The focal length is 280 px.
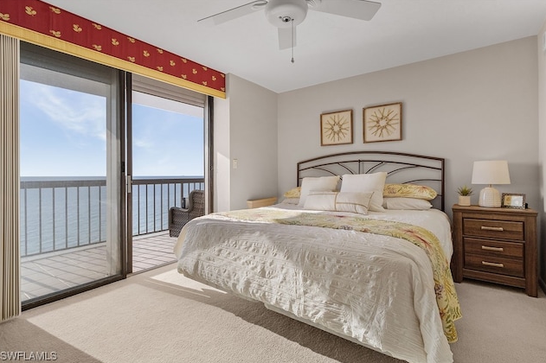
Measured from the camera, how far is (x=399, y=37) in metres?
2.83

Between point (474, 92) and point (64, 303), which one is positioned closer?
point (64, 303)

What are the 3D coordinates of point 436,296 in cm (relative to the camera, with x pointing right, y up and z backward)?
(84, -59, -141)

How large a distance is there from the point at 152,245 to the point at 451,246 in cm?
406

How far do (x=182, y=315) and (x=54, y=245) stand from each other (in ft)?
4.50

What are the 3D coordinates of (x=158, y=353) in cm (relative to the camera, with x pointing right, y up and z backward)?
(-69, -104, -167)

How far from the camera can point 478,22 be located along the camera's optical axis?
258 centimetres

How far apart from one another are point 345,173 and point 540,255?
223cm

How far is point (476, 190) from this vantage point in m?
3.11

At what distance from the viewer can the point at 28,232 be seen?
2285 millimetres

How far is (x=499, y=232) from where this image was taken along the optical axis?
2553mm

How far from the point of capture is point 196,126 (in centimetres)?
421

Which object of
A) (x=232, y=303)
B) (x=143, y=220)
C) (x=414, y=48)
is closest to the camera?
(x=232, y=303)

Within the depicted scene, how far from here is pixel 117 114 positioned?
9.48 feet

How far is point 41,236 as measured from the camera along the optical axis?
2371mm

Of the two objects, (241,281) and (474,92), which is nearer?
(241,281)

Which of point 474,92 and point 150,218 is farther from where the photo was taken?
point 150,218

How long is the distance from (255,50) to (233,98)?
89cm

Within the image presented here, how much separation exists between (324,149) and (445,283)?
2882 millimetres

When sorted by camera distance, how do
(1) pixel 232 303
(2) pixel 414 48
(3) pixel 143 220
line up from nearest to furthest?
(1) pixel 232 303 → (2) pixel 414 48 → (3) pixel 143 220

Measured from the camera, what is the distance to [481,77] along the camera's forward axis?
3073 mm

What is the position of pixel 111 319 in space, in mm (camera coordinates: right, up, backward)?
(-1217, -1038, -2074)

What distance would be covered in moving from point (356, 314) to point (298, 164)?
3198mm
